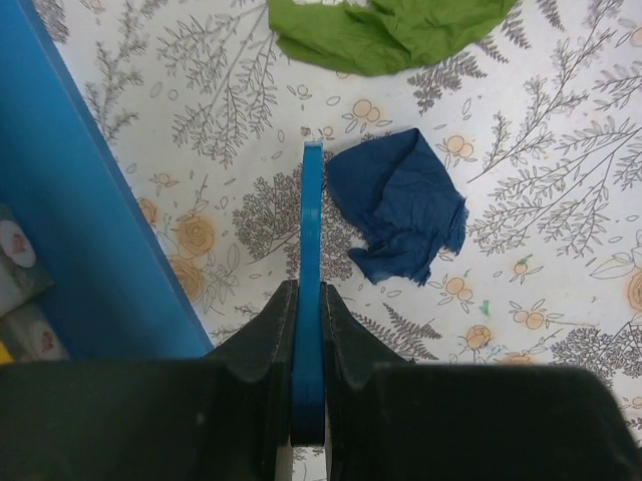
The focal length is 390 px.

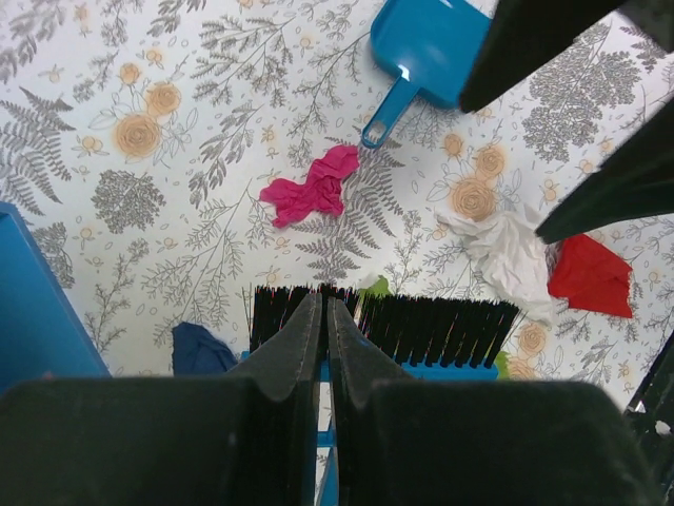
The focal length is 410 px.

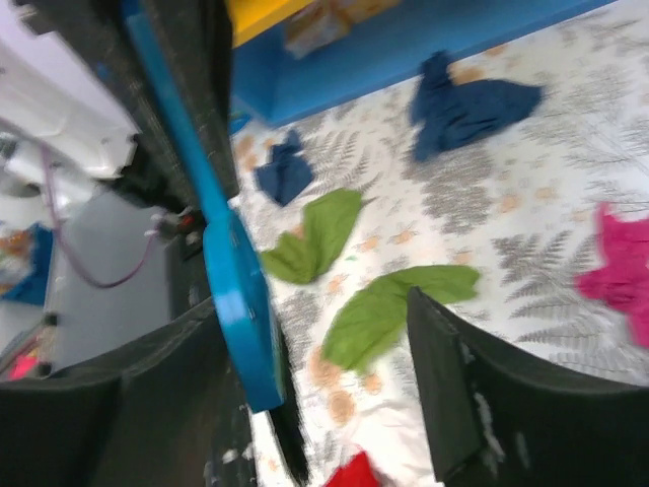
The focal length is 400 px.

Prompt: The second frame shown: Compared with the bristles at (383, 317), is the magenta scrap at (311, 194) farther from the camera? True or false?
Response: True.

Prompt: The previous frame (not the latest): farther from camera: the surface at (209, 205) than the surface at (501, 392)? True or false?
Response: True.

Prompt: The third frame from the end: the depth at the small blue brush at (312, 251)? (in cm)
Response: Approximately 14.0 cm.

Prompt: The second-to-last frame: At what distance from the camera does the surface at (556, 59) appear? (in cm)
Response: Approximately 40.3 cm.

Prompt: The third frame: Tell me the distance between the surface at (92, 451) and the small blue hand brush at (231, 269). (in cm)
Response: Approximately 5.7 cm.

